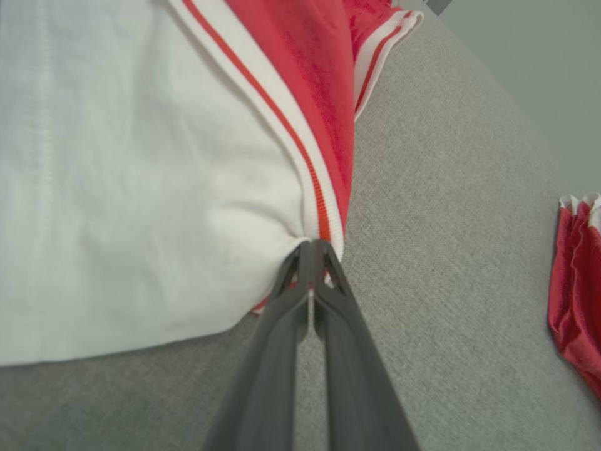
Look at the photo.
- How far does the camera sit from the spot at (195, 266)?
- 3.7 in
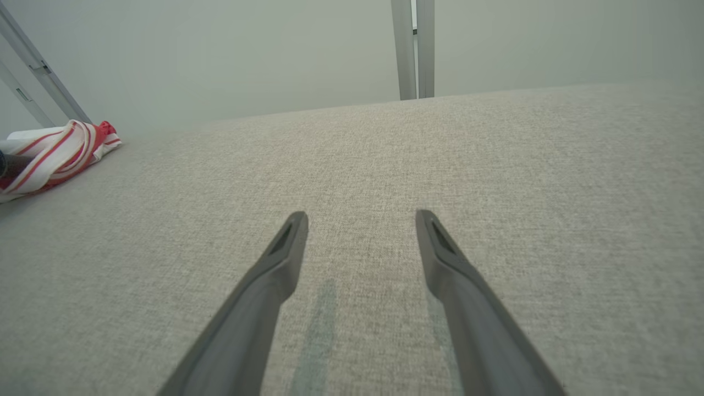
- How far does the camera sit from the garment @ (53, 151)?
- 10.9 in
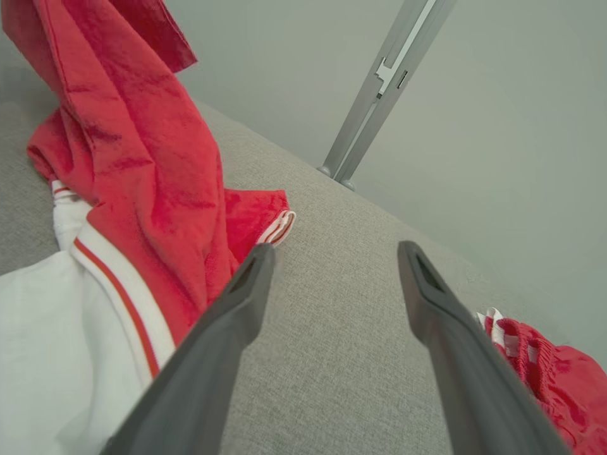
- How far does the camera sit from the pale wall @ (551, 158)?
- 22.2 in
